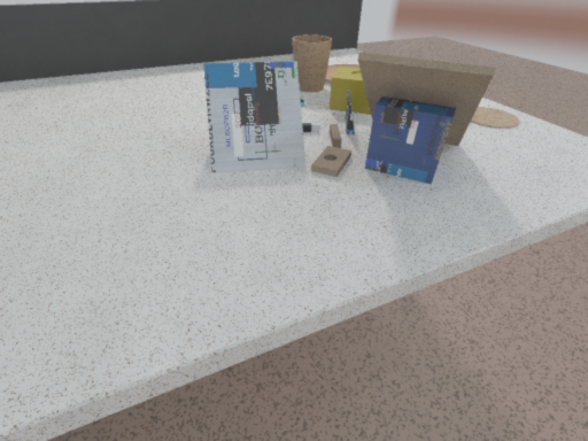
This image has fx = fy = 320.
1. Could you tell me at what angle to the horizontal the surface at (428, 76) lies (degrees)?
42 degrees
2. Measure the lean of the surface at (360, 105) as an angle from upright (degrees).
0 degrees
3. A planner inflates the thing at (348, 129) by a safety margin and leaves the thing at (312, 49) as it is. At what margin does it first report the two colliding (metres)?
0.14 meters
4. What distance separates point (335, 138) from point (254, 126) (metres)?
0.13 meters
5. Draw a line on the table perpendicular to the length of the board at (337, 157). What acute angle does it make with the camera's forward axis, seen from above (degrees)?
65 degrees
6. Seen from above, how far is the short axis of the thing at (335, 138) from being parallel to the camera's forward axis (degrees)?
89 degrees
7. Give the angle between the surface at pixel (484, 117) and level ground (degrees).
1 degree
